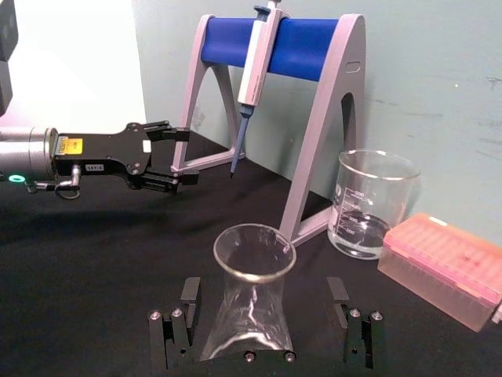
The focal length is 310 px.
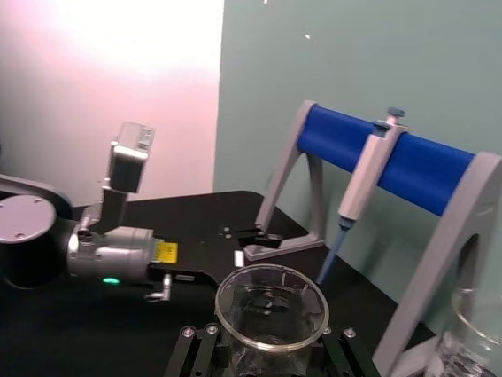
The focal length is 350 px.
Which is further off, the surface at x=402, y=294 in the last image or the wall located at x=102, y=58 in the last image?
the wall located at x=102, y=58 in the last image
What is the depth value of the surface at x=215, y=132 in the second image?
110.7 cm
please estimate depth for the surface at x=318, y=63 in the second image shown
65.6 cm
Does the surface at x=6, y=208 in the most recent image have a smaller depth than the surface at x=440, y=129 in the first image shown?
yes
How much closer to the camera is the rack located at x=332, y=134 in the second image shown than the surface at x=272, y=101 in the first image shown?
8.5 cm
